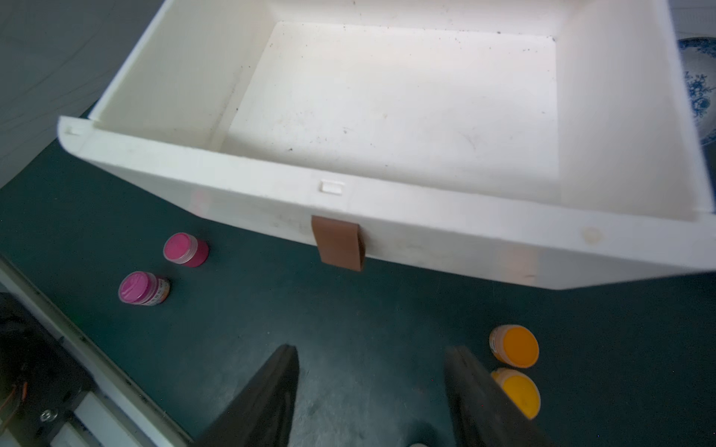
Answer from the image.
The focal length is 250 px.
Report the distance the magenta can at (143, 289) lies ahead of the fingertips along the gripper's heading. 15.9 cm
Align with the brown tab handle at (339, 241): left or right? Left
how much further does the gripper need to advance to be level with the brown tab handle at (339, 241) 3.2 cm
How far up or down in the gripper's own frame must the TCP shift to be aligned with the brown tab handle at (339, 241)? Up by 3.1 cm
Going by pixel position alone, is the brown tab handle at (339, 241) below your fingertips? No
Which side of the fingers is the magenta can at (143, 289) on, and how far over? Left by 25.2 cm
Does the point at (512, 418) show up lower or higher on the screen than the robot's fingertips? Lower
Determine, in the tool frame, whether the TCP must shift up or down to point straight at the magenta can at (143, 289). Down
